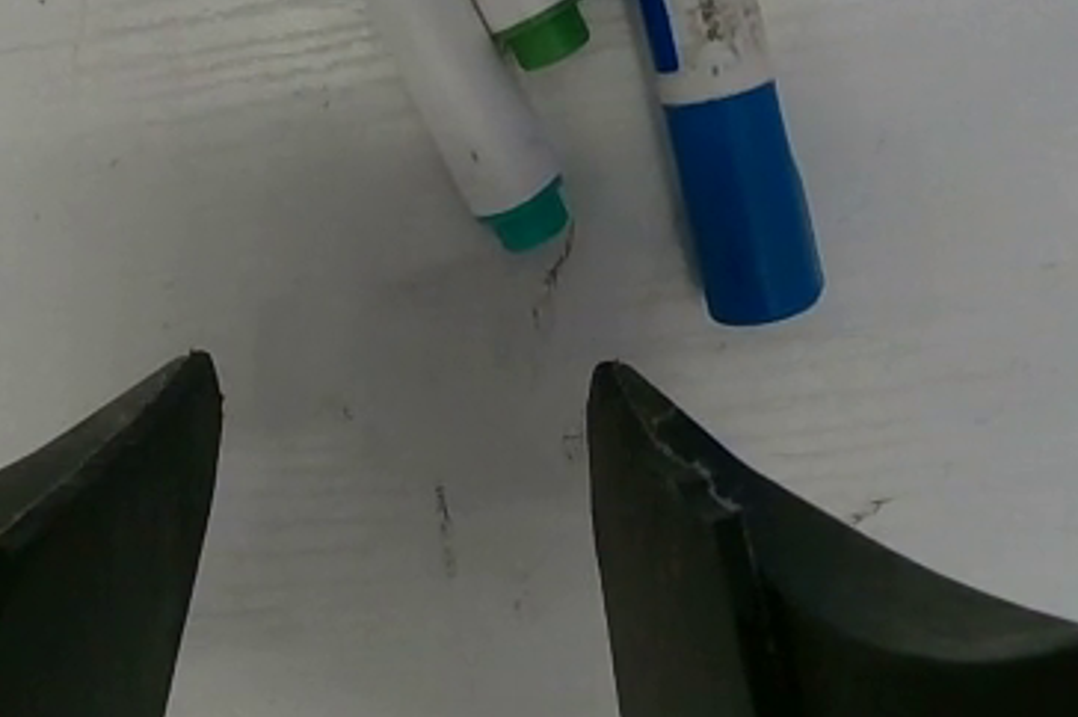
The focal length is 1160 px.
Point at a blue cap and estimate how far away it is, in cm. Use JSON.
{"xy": [741, 197], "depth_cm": 15.1}
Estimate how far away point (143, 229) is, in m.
0.17
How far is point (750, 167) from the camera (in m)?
0.15
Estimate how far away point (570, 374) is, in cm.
17.2
